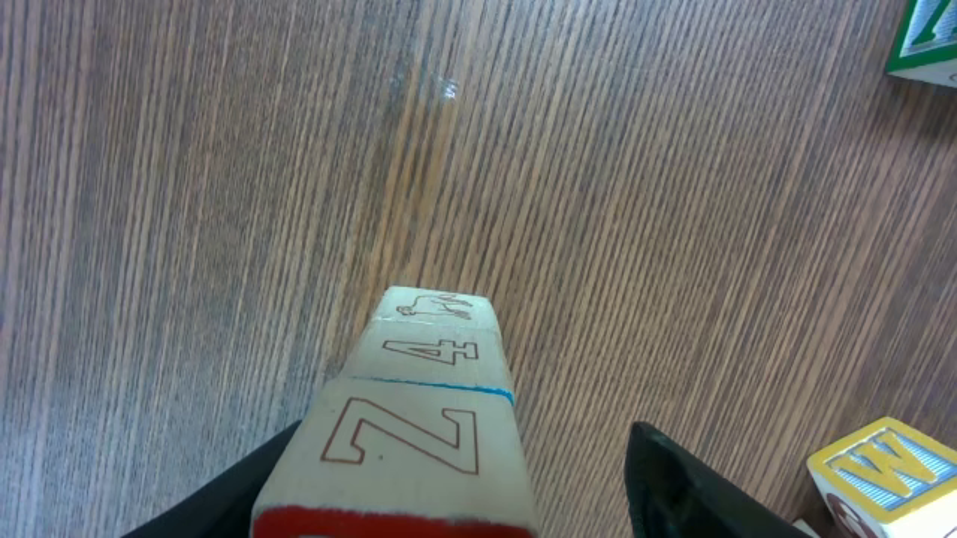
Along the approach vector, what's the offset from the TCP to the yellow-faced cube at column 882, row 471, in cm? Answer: Around 2.9 cm forward.
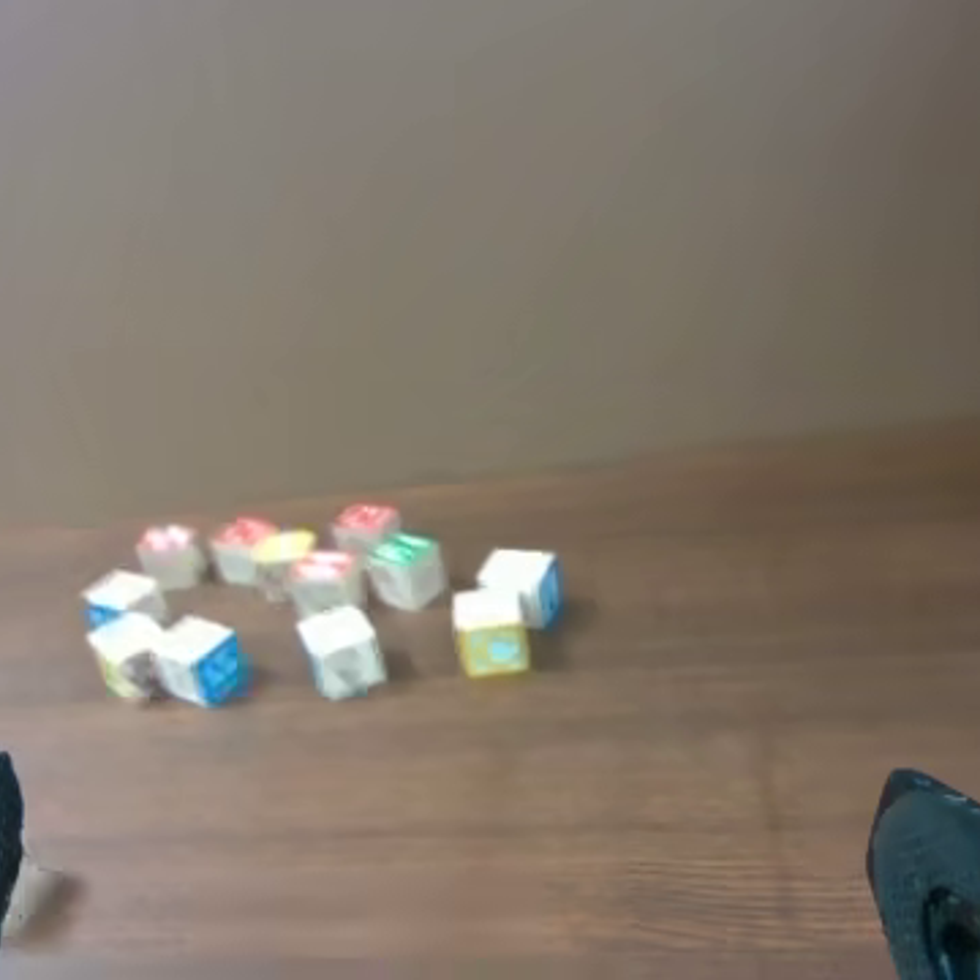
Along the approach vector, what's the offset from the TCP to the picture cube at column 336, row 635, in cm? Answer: Around 29.2 cm forward.
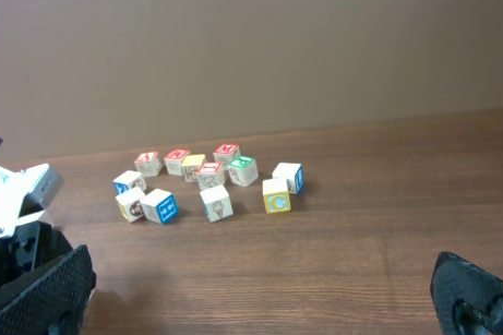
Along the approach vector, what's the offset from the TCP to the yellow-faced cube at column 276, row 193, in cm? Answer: Around 28.3 cm forward.
